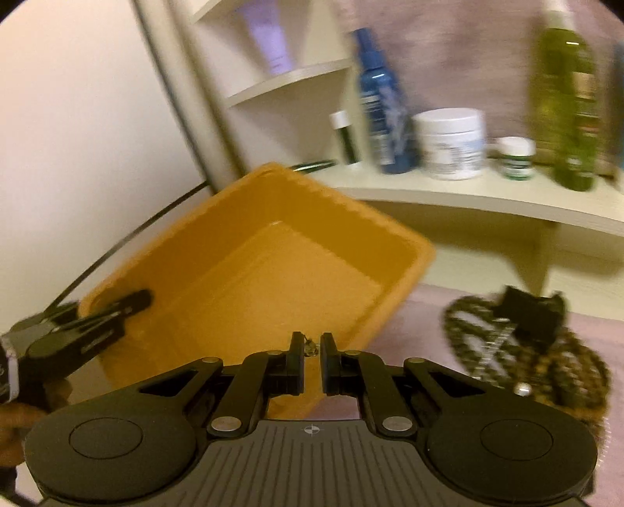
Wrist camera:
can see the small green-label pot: Yes
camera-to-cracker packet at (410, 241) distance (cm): No cracker packet in view
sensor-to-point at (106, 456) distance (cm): 3.7
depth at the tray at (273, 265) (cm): 32.7
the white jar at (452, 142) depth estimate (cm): 21.1
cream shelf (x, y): (488, 195)
